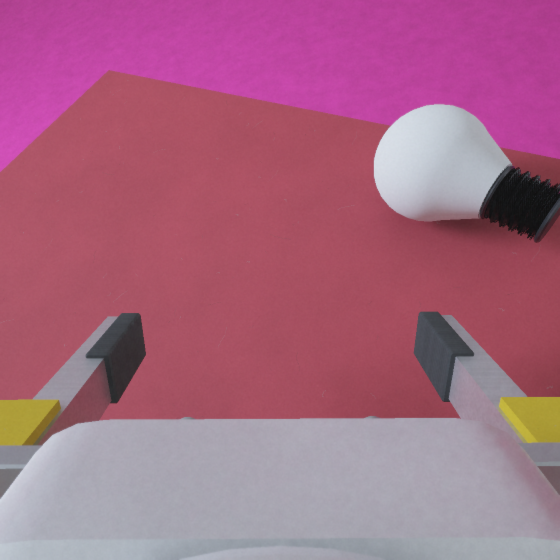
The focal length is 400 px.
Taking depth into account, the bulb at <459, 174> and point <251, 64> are 1994 millimetres apart.
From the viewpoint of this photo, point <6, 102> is 2250 millimetres away.
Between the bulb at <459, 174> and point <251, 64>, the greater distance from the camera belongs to point <251, 64>.
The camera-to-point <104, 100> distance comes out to 345 millimetres.
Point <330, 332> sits 193 millimetres from the camera.
